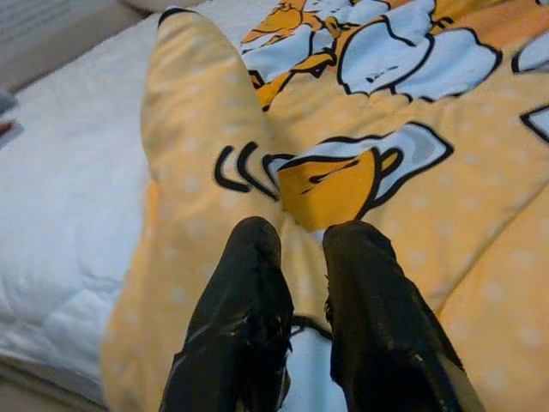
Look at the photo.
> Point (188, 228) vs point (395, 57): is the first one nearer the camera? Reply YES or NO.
YES.
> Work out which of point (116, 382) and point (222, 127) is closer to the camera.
Point (222, 127).
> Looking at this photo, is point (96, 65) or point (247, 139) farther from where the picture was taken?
Point (96, 65).
